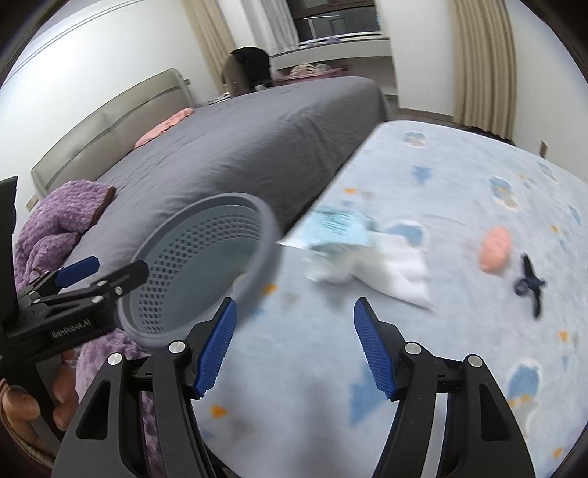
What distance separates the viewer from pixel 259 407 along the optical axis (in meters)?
0.152

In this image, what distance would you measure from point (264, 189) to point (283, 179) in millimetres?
76

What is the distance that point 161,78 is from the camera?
1.531 metres

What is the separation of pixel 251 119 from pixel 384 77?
7.042 feet

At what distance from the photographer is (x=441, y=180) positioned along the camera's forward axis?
27.6 centimetres

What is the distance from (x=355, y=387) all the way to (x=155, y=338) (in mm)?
198

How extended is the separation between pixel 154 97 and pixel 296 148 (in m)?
2.145

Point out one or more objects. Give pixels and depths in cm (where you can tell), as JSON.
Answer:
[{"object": "dark hair clip", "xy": [530, 284]}, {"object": "bin", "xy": [228, 198], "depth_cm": 35.0}, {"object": "white tissue", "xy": [396, 271], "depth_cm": 19.2}, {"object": "light blue blanket", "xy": [459, 176], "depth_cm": 27.2}, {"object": "blue-and-white packet", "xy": [336, 224], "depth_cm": 18.2}]

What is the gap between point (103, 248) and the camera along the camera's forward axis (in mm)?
364

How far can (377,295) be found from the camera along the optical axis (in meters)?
0.194

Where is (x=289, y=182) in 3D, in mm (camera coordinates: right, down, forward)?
(-16, -197, 630)

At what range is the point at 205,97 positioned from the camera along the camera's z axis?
7.209 ft

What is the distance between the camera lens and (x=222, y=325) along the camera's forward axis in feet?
0.307

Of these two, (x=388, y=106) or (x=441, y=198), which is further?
(x=388, y=106)

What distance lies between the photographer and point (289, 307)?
0.690ft

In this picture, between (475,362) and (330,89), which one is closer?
(475,362)

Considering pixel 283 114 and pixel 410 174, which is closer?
pixel 410 174

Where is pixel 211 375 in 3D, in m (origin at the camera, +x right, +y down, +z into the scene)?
(-0.032, 0.047, 0.072)
